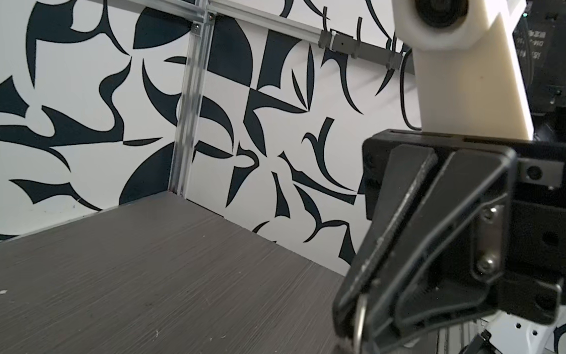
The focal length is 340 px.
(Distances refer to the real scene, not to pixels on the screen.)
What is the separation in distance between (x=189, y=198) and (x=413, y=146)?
908 mm

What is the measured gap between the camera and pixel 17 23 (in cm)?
59.7

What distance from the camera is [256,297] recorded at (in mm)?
630

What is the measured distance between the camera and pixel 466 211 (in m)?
0.107

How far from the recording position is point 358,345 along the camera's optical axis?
87 millimetres

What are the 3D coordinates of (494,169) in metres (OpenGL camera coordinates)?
(0.078, 0.003, -0.111)

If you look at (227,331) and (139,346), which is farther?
(227,331)

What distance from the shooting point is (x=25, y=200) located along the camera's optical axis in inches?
27.51

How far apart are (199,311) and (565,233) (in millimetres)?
549

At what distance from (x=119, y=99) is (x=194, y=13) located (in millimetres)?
241

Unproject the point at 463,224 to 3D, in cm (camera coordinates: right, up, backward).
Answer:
(6.2, -1.5, -10.6)

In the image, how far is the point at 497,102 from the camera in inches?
4.93

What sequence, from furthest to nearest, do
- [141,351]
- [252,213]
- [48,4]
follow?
1. [252,213]
2. [48,4]
3. [141,351]

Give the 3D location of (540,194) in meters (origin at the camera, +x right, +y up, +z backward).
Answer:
(0.105, -0.007, -0.120)

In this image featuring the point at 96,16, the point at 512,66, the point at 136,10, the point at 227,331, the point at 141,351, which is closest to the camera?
the point at 512,66

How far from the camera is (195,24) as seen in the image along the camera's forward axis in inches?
33.68

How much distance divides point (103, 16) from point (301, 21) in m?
0.370

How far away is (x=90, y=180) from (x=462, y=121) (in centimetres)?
79.5

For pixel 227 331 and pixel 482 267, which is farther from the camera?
pixel 227 331

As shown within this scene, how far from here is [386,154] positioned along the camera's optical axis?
0.505ft

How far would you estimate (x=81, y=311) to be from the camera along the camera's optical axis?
54.4 cm

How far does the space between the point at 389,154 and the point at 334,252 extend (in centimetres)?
69.4

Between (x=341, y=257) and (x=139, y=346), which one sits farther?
(x=341, y=257)
